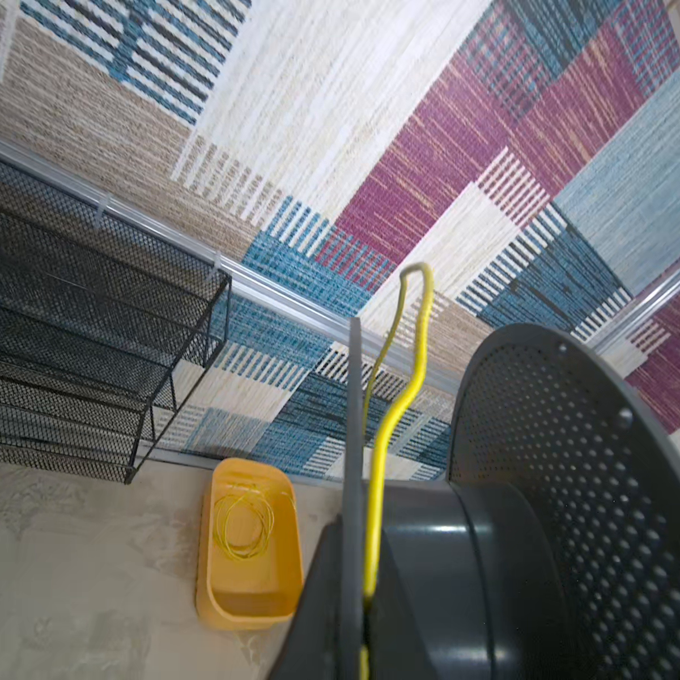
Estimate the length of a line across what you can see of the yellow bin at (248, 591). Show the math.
True size: about 17.5 cm
Edge pixels: (200, 541), (301, 549)
Size in the image = sqrt((301 - 200)^2 + (549 - 541)^2) = 101 px
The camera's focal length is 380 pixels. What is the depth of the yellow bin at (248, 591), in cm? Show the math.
Depth = focal length * true size / size in the image = 380 * 17.5 / 101 = 65.8 cm
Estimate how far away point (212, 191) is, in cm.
47.6
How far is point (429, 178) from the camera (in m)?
0.531
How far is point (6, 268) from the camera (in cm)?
45.3
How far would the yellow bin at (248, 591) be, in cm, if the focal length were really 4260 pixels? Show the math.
Depth = focal length * true size / size in the image = 4260 * 17.5 / 101 = 738.1 cm
